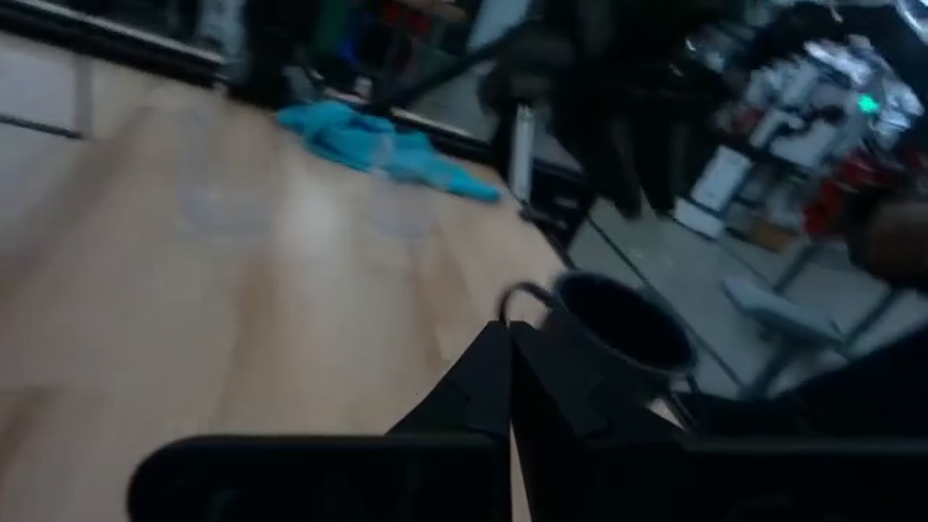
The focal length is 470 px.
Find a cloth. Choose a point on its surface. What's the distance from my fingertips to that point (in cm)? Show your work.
Where the fingertips would meet: pixel (510, 347), depth ≈ 11.0 cm
Cloth: pixel (342, 135), depth ≈ 58.3 cm
Ahead = object depth − fingertip depth = 58.3 − 11.0 = 47.3 cm
Right of the fingertips ≈ -16.5 cm
Down from the fingertips ≈ -18.1 cm
Total distance = √(ahead² + right² + down²) = √(47.3² + (-16.5)² + (-18.1)²) = 53.3 cm
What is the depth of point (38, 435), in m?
0.202
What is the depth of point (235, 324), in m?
0.297
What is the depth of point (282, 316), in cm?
31.8
